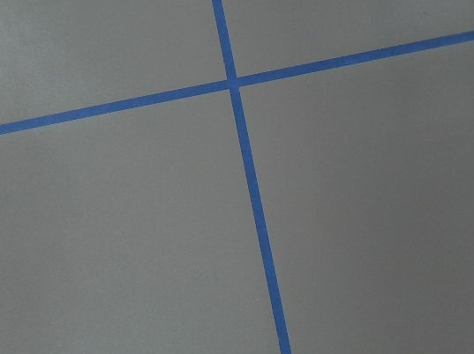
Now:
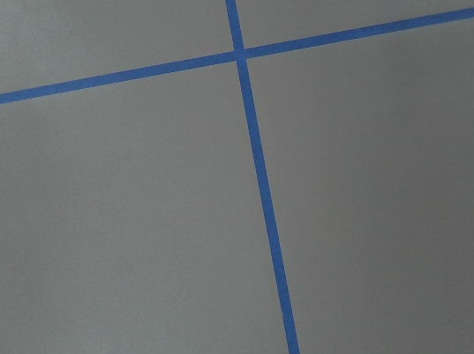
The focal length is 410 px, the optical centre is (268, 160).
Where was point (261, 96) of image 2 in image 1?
[254, 123]
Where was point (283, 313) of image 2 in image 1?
[279, 337]
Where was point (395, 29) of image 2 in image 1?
[382, 56]
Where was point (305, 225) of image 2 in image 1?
[299, 249]
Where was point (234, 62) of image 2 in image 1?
[227, 91]
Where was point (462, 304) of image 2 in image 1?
[456, 324]
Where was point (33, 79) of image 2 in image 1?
[31, 110]
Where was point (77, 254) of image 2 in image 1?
[75, 281]
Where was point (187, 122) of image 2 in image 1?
[182, 150]
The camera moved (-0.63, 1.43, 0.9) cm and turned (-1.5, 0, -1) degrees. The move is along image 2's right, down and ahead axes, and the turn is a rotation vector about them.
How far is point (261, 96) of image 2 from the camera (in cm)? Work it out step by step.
In image 1: (254, 123)
Lens distortion: small
Without the rotation = (254, 123) rotated by (1.5, 0, 1) degrees = (255, 112)
Disparity in y = 112 - 96 = 16 px
Pixels from centre = 112 - 160 = -48 px
Depth = (focal length · move down - pixels from centre · move ahead) / disparity = (410 · 1.43 - (-48) · 0.9) / 16 = (586.3 - (-43.2)) / 16 = 629.5 / 16 = 39.3 cm
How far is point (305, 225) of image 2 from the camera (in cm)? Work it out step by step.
In image 1: (299, 249)
Lens distortion: small
Without the rotation = (299, 249) rotated by (1.5, 0, 1) degrees = (297, 238)
Disparity in y = 238 - 225 = 13 px
Pixels from centre = 238 - 160 = 78 px
Depth = (focal length · move down - pixels from centre · move ahead) / disparity = (410 · 1.43 - 78 · 0.9) / 13 = (586.3 - 70.2) / 13 = 516.1 / 13 = 39.7 cm
